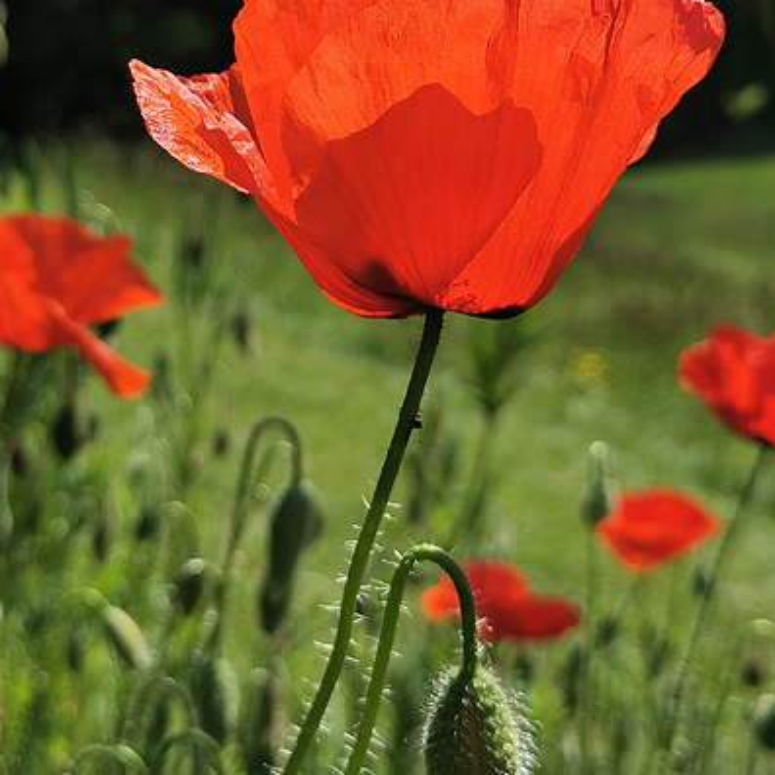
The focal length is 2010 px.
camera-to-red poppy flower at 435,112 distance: 24 cm.
